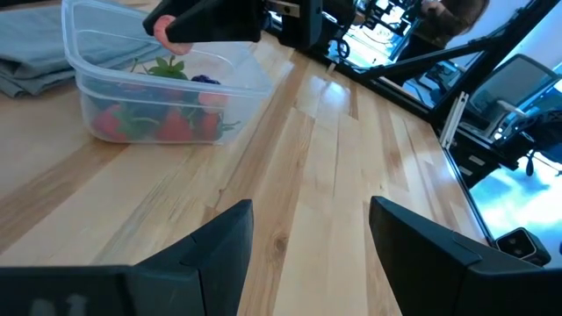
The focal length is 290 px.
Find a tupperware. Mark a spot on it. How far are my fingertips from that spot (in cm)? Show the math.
Where the fingertips would meet: at (310, 210), depth ~ 11.0 cm
Tupperware: at (158, 96), depth ~ 22.7 cm
Ahead = object depth - fingertip depth = 22.7 - 11.0 = 11.7 cm
Right of the fingertips ~ -11.0 cm
Down from the fingertips ~ -7.0 cm
Straight-line distance = sqrt(ahead**2 + right**2 + down**2) = sqrt(11.7**2 + (-11.0)**2 + (-7.0)**2) = 17.5 cm
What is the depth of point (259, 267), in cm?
23.9
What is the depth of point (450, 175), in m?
0.565
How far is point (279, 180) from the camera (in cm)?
32.9
